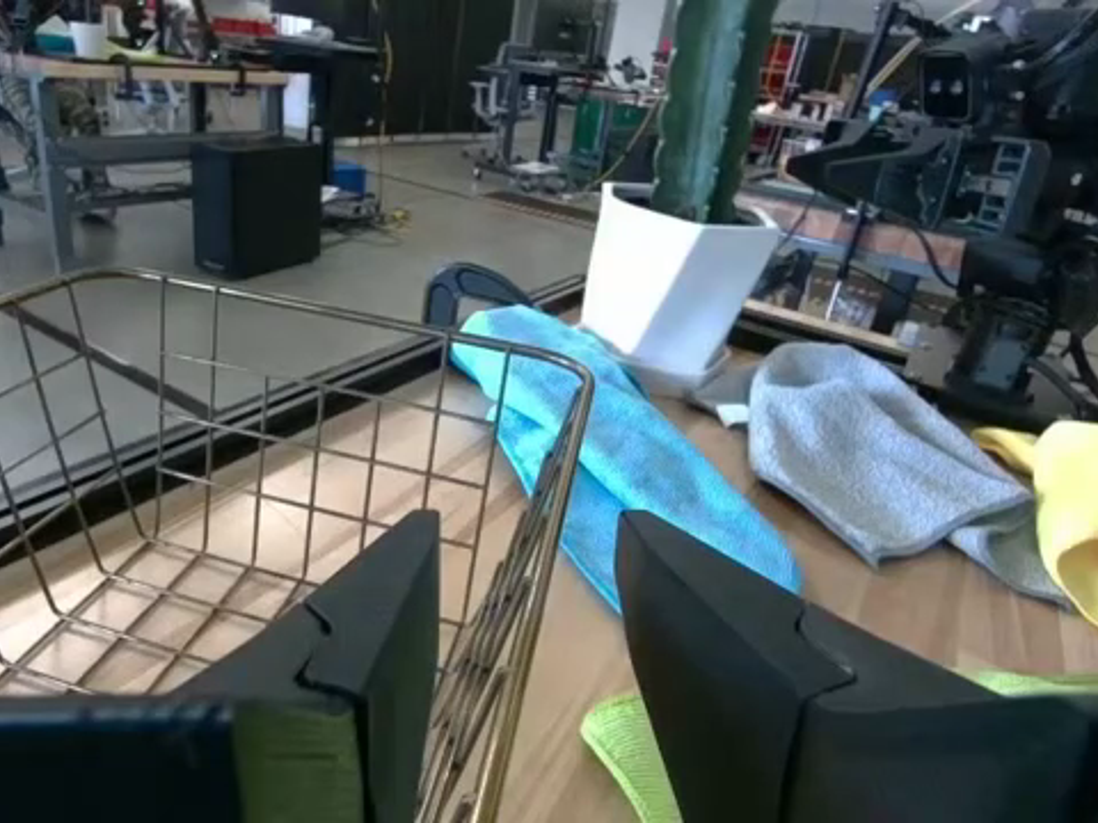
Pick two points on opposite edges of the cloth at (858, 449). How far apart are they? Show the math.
Real size ≈ 22.3 cm
Opposite edges: (751, 367), (1053, 600)
Size in the image = sqrt((1053 - 751)^2 + (600 - 367)^2) = 381 px
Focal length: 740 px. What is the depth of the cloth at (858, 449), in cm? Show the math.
Distance = focal length * real size / size in the image = 740 * 22.3 / 381 = 43.3 cm
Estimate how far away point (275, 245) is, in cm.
338.0
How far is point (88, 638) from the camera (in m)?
0.289
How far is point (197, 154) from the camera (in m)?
3.148
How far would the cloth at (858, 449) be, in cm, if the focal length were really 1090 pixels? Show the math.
Distance = focal length * real size / size in the image = 1090 * 22.3 / 381 = 63.8 cm
